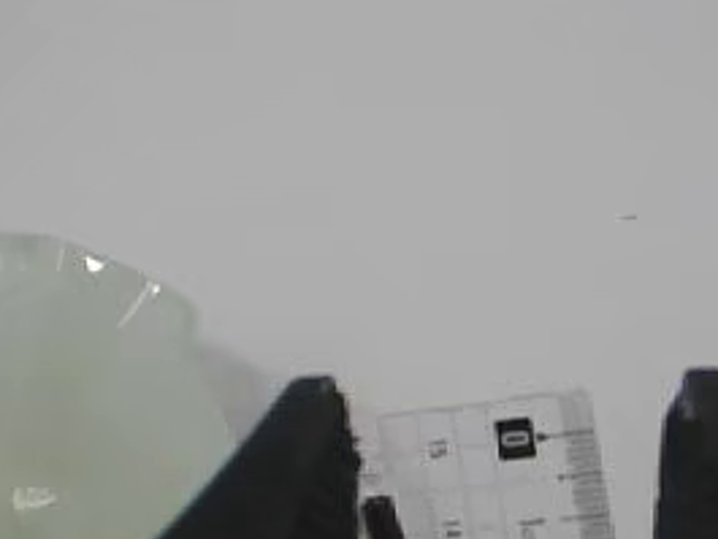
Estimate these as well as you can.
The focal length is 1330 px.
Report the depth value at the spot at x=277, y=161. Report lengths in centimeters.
Somewhere near 52.6 cm.
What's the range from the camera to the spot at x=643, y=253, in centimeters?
Its depth is about 43.9 cm.
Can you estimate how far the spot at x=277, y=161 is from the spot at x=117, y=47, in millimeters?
Straight line: 155 mm.
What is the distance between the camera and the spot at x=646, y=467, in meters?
It's 0.357 m away.
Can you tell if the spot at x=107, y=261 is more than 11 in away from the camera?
yep
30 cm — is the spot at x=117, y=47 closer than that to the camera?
nope
